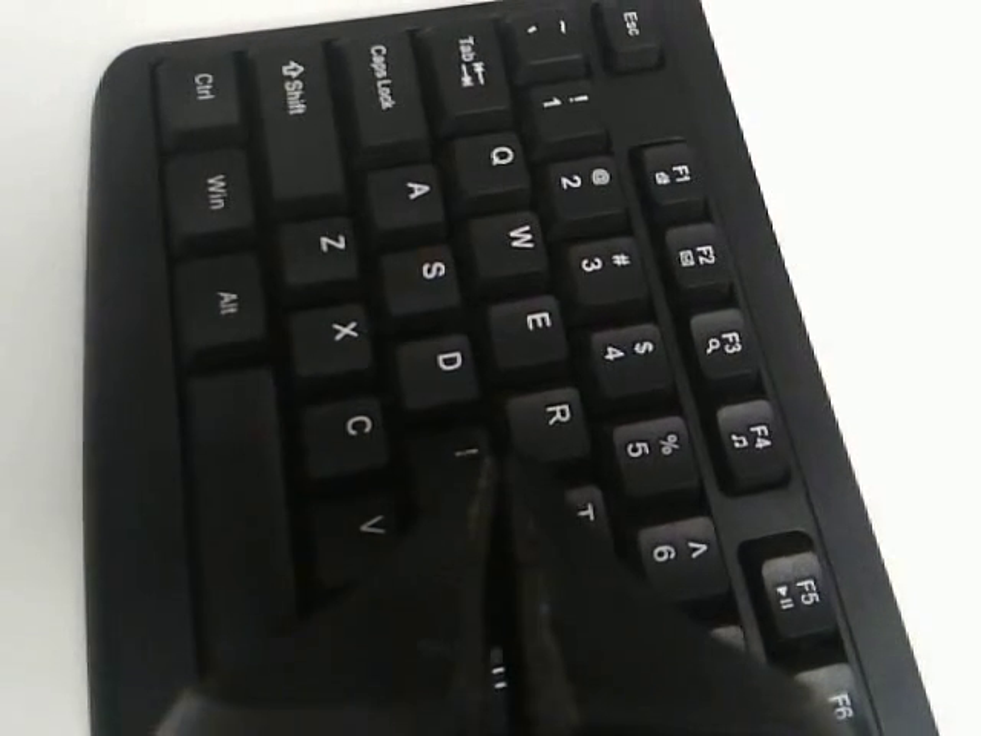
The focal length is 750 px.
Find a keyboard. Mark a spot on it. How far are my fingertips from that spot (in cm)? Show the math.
Where the fingertips would meet: at (500, 550), depth: about 12.0 cm
Keyboard: at (353, 276), depth: about 14.9 cm
Ahead = object depth - fingertip depth = 14.9 - 12.0 = 2.9 cm
Right of the fingertips: about -2.9 cm
Down from the fingertips: about -4.6 cm
Distance = sqrt(ahead^2 + right^2 + down^2) = sqrt(2.9^2 + (-2.9)^2 + (-4.6)^2) = 6.2 cm
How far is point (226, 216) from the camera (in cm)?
15.1
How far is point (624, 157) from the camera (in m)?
0.16
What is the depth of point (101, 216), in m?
0.15
